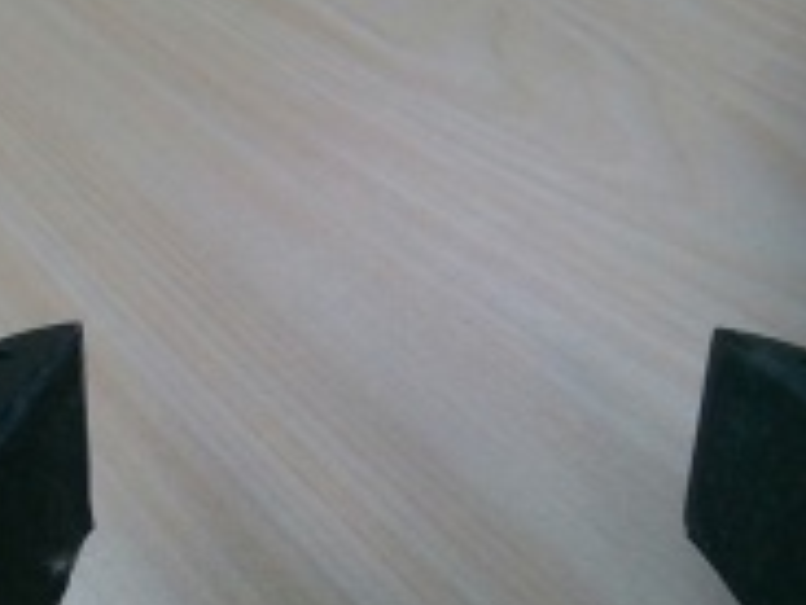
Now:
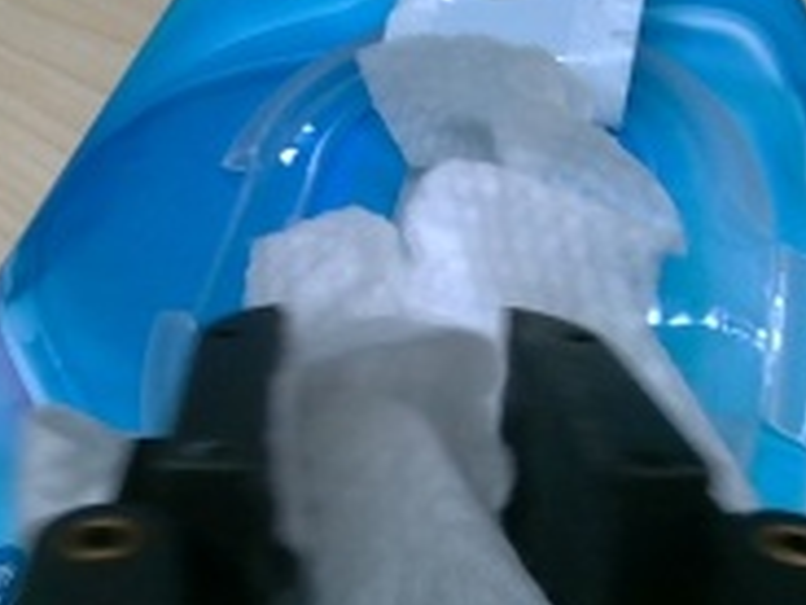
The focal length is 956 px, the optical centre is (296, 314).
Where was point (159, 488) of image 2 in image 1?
on the gripper
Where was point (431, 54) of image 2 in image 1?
out of view
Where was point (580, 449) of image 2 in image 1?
on the gripper
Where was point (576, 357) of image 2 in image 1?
on the gripper
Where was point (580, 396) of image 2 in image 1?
on the gripper
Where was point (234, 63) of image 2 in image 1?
out of view
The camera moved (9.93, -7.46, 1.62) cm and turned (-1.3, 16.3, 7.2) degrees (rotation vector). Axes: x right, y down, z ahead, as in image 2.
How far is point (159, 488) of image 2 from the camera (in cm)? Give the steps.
In image 1: it moves with the camera, so can't triangulate
Estimated depth ≈ 7.2 cm
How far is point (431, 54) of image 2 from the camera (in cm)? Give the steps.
In image 1: out of view, so can't triangulate
Estimated depth ≈ 12.8 cm
